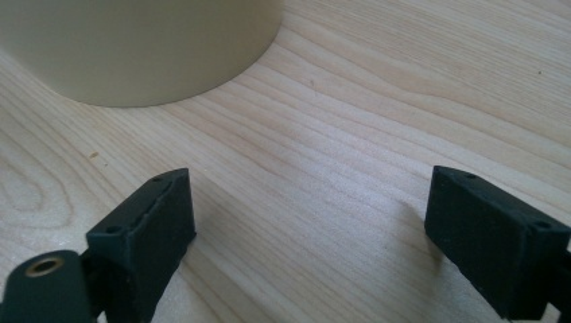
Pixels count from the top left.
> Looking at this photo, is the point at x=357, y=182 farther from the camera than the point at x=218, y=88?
Nope
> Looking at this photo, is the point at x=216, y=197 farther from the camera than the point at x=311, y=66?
Nope
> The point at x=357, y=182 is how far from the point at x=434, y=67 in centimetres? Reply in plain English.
Just about 7.3 cm.
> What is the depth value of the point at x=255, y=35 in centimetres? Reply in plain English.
About 12.7 cm from the camera.
